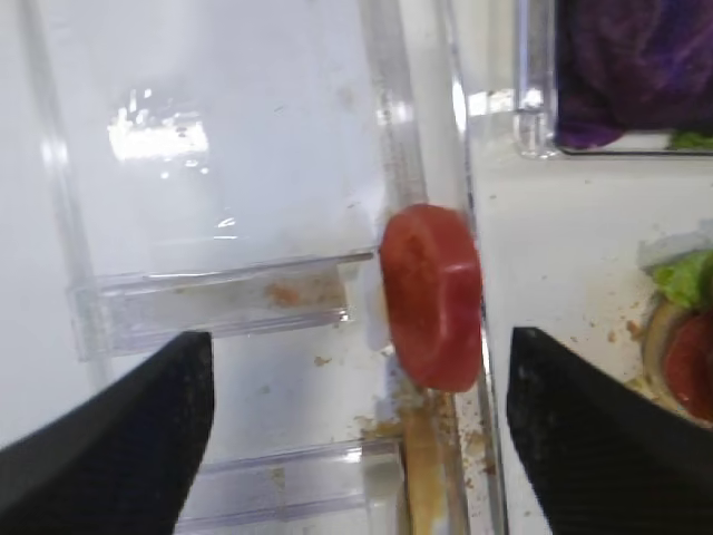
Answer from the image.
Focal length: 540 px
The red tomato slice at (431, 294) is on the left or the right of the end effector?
Right.
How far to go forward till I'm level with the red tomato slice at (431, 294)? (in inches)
4.1 inches.
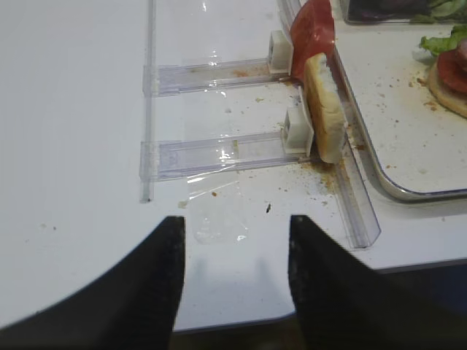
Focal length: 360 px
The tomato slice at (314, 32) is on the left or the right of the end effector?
Right.
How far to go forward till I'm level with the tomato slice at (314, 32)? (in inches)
9.7 inches.
